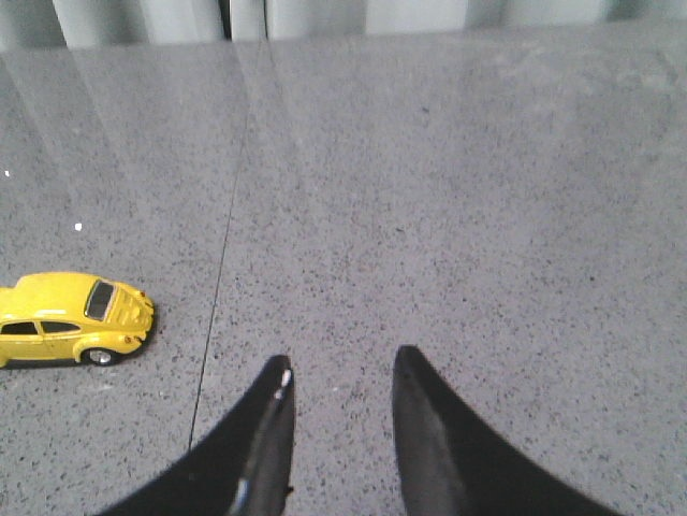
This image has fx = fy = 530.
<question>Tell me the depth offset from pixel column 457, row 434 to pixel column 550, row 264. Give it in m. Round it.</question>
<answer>0.27 metres</answer>
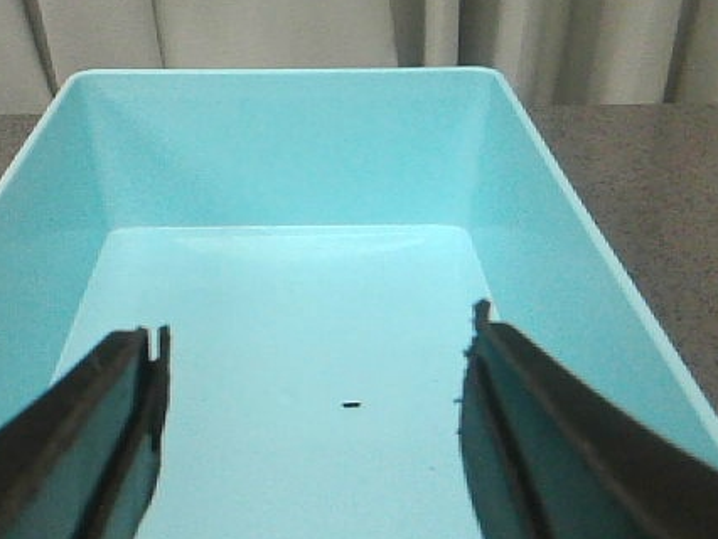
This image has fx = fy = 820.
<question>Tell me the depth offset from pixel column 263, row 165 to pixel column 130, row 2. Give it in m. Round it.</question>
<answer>0.11 metres</answer>
